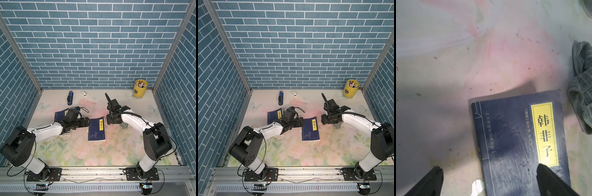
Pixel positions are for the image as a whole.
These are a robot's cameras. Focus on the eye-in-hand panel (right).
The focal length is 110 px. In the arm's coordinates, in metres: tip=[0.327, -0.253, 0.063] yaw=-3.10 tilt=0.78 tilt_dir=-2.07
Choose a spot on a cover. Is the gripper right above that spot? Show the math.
Cover: pixel (514, 144)
Where the gripper would land: (472, 154)
Error right in the image ≈ 0.050 m
Error up in the image ≈ 0.010 m
Image right, in the arm's axes = (cos(yaw), sin(yaw)) = (cos(-3.10), sin(-3.10)) = (-0.999, -0.042)
Image up, in the arm's axes = (-sin(yaw), cos(yaw)) = (0.042, -0.999)
Move = error right × image right + error up × image up = 0.050 × (-0.999, -0.042) + 0.010 × (0.042, -0.999) = (-0.050, -0.012) m
New position = tip + move = (0.327, -0.253) + (-0.050, -0.012) = (0.277, -0.265) m
Length of the move = √((-0.050)² + (-0.012)²) = 0.051 m
Lined up (within 0.02 m)? 0.051 ≥ 0.02, so no
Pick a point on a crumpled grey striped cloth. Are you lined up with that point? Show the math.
Crumpled grey striped cloth: pixel (589, 88)
Where the gripper would land: (472, 154)
Error right in the image ≈ 0.259 m
Error up in the image ≈ 0.108 m
Image right, in the arm's axes = (cos(yaw), sin(yaw)) = (cos(-3.10), sin(-3.10)) = (-0.999, -0.042)
Image up, in the arm's axes = (-sin(yaw), cos(yaw)) = (0.042, -0.999)
Move = error right × image right + error up × image up = 0.259 × (-0.999, -0.042) + 0.108 × (0.042, -0.999) = (-0.254, -0.119) m
New position = tip + move = (0.327, -0.253) + (-0.254, -0.119) = (0.073, -0.372) m
Length of the move = √((-0.254)² + (-0.119)²) = 0.280 m
Lined up (within 0.02 m)? 0.280 ≥ 0.02, so no
